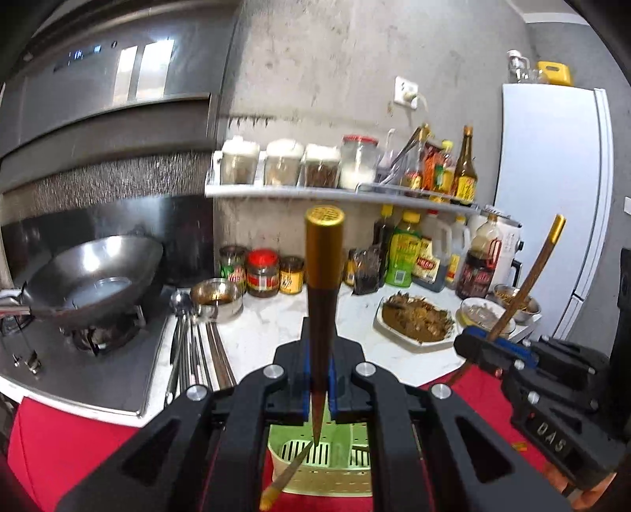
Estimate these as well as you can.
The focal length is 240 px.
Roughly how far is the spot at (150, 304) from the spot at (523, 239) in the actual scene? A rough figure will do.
129 cm.
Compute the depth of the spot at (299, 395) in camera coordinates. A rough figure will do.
7 cm.
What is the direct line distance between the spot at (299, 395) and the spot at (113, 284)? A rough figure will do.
61 cm.
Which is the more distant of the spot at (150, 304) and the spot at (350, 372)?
The spot at (150, 304).
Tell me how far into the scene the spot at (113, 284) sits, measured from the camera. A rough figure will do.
44 cm.
